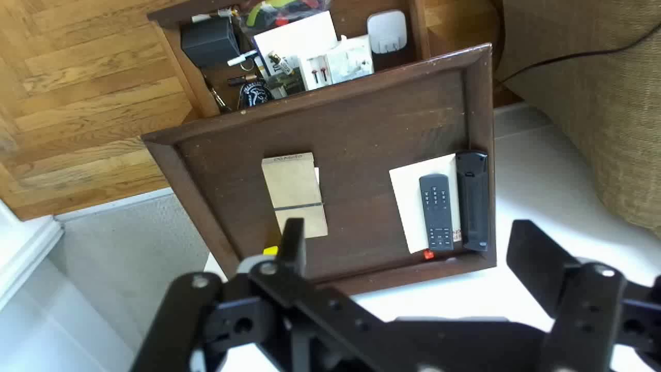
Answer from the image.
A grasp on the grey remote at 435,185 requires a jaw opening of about 4 cm.
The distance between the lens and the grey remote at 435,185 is 60 cm.
